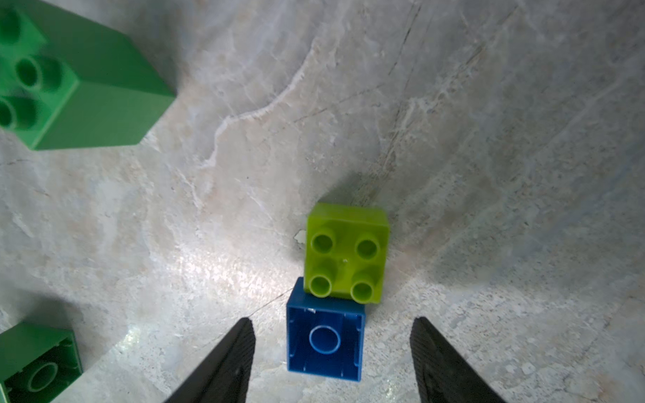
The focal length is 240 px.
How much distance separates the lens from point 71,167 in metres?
0.127

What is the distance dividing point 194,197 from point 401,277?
4.29 inches

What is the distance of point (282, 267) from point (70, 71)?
102 mm

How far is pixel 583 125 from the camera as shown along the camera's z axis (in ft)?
0.295

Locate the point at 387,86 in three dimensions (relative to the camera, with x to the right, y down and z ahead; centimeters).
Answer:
(2.7, -4.4, 9.6)

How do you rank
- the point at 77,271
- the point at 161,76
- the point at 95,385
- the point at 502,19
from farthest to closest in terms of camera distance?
the point at 95,385 → the point at 77,271 → the point at 161,76 → the point at 502,19

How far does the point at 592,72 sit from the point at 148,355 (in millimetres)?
257

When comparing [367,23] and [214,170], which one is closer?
[367,23]

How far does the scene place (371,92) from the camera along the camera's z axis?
0.098 meters

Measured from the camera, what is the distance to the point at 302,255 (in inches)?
4.74

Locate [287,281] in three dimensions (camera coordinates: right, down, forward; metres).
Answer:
(-0.018, 0.039, 0.125)

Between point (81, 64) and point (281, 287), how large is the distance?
4.37 inches

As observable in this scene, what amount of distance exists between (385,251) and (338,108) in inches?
2.29

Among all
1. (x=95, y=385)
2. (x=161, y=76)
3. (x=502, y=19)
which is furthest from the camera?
(x=95, y=385)

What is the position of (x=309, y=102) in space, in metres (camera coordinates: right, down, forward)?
(-0.005, -0.040, 0.102)

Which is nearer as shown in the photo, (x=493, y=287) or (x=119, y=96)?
(x=119, y=96)

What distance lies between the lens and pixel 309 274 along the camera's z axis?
96 millimetres

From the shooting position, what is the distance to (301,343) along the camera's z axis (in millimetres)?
108

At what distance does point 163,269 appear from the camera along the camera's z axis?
13.4 centimetres

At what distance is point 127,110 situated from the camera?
9.7cm

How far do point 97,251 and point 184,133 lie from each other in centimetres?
8.7

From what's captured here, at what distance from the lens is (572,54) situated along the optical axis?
0.085 meters
